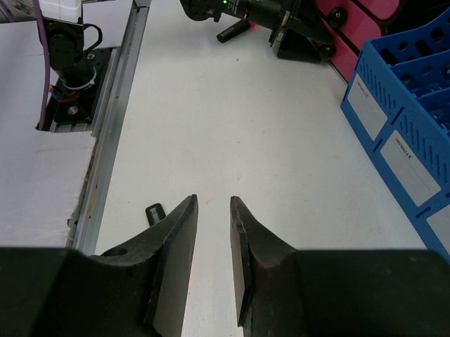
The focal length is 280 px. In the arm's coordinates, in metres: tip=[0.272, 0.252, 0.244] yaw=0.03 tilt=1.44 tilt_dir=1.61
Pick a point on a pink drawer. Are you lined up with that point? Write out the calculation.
Pink drawer: at (360, 27)
Going straight down, the gripper lands at: (230, 281)
Error right in the picture ≈ 0.200 m
Error up in the picture ≈ 0.333 m
Picture right, in the arm's axes = (cos(yaw), sin(yaw)) = (cos(0.03), sin(0.03)) = (1.000, 0.030)
Picture up, in the arm's axes = (-sin(yaw), cos(yaw)) = (-0.030, 1.000)
Move = error right · picture right + error up · picture up = 0.200 · (1.000, 0.030) + 0.333 · (-0.030, 1.000) = (0.190, 0.339) m
Goal = tip + move = (0.272, 0.252) + (0.190, 0.339) = (0.462, 0.591) m
Length of the move = √(0.190² + 0.339²) = 0.389 m
Lined up (within 0.02 m)? 0.389 ≥ 0.02, so no
